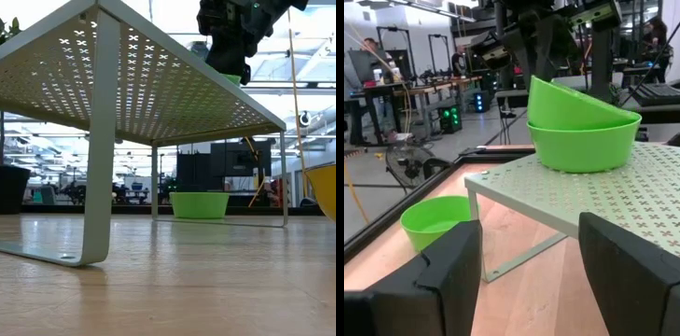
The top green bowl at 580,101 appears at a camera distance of 11.4 in.
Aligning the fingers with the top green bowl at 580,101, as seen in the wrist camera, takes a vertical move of 0.8 in up.
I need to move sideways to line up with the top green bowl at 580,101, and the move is 2.6 in to the right.
